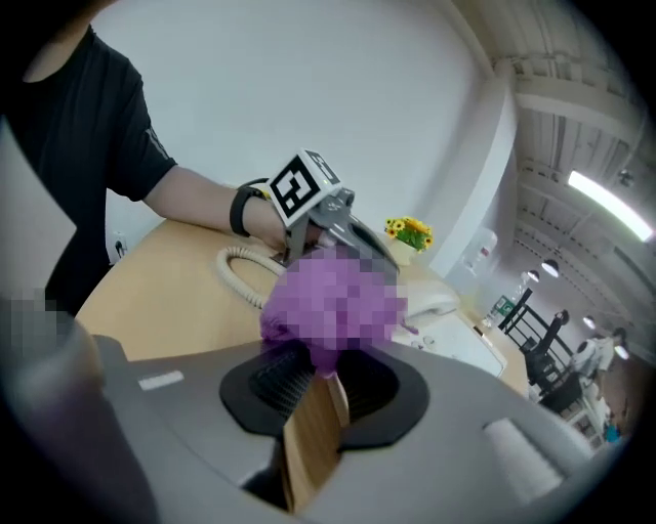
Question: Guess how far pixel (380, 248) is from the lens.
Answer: Close to 207 mm.

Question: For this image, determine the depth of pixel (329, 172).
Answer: Estimated at 183 mm.

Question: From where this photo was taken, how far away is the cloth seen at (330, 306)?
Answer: 81 mm.

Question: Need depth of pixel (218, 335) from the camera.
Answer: About 111 mm.

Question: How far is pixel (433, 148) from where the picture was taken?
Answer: Depth: 826 mm.

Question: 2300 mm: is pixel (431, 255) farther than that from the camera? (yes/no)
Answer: No.

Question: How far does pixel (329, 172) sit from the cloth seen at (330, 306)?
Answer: Looks like 171 mm.

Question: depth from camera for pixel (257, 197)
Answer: Close to 220 mm.

